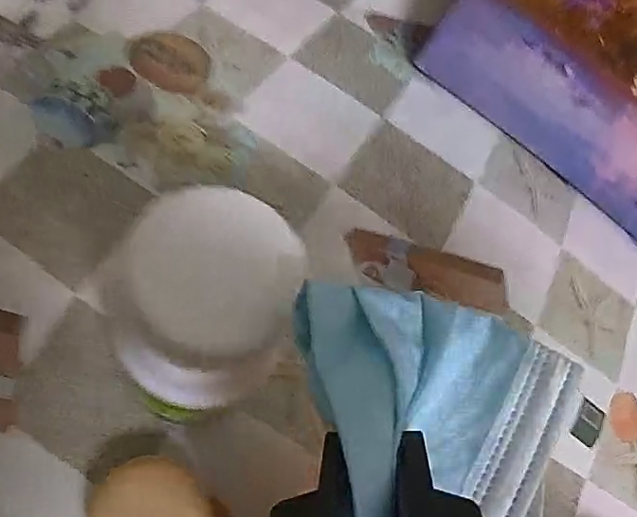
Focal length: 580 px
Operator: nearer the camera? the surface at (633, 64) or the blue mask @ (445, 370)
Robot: the blue mask @ (445, 370)
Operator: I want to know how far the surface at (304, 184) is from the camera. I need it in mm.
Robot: 297mm
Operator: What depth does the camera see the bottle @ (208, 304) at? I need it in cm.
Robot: 14.8cm
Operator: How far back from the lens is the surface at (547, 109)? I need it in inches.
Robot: 13.3in
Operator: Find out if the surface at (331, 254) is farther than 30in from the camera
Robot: no
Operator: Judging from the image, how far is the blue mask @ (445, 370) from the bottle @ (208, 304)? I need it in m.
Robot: 0.062m
